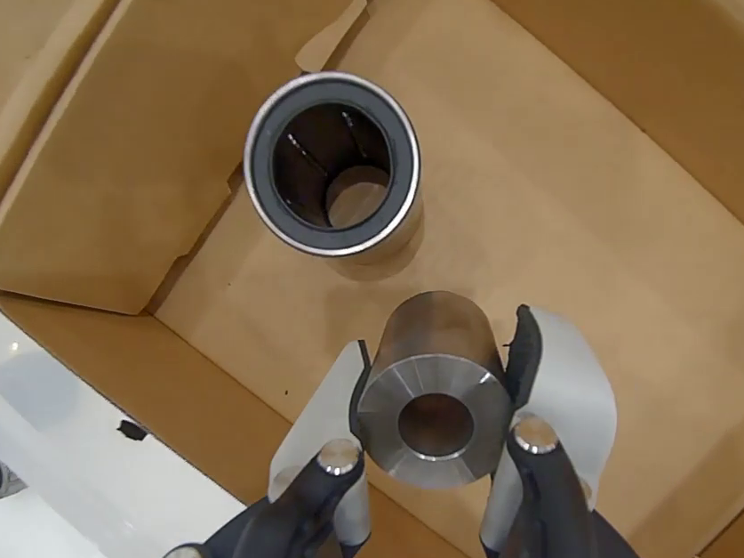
The real-world width of the upright linear bearing is close to 0.050 m.
Between the steel bushing and the upright linear bearing, the object deeper in the scene is the upright linear bearing.
